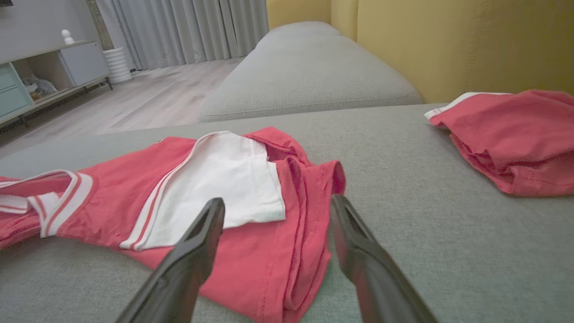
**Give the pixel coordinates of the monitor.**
monitor not found

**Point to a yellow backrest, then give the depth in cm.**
(490, 26), 50 centimeters

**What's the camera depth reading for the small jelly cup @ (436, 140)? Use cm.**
can't see any small jelly cup

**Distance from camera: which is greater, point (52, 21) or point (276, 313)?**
point (52, 21)

